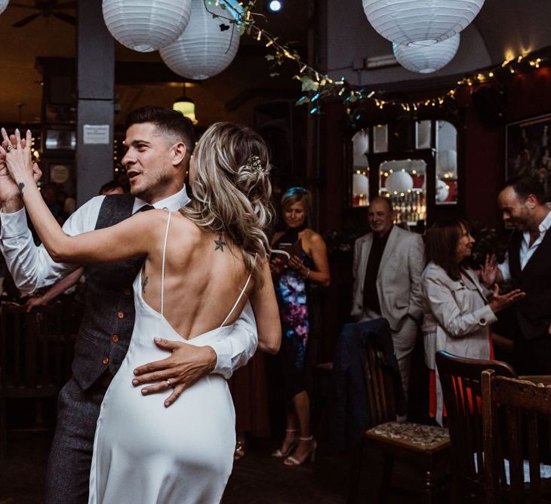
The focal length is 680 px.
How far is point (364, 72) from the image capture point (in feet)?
26.7

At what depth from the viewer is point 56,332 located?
400cm

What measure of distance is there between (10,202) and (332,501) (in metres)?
2.51

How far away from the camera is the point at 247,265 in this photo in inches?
67.7

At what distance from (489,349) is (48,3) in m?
6.09

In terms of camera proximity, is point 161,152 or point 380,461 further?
point 380,461

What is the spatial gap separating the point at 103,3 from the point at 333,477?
2788mm

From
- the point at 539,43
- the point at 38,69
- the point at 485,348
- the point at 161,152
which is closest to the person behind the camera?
the point at 161,152

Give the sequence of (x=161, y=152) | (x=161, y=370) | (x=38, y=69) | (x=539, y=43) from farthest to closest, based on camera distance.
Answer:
(x=38, y=69) → (x=539, y=43) → (x=161, y=152) → (x=161, y=370)

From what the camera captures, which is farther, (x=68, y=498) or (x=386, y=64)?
(x=386, y=64)

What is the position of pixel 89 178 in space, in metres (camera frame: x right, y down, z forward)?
(-1.45, -0.58, 5.31)

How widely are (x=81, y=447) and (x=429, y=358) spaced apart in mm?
2496

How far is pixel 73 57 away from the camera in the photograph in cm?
1053

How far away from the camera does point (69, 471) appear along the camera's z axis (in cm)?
177

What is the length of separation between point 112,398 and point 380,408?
6.45 feet

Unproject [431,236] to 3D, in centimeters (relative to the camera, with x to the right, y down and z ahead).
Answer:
(85, -8, 372)

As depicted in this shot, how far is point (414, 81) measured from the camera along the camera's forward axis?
309 inches

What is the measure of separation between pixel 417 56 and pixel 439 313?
6.56ft

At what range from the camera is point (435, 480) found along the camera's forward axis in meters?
2.87

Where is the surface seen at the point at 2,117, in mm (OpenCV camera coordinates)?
(-6413, -3166, 15969)

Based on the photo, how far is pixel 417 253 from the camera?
15.8 ft

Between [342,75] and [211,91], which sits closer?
[342,75]

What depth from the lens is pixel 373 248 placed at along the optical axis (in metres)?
5.08
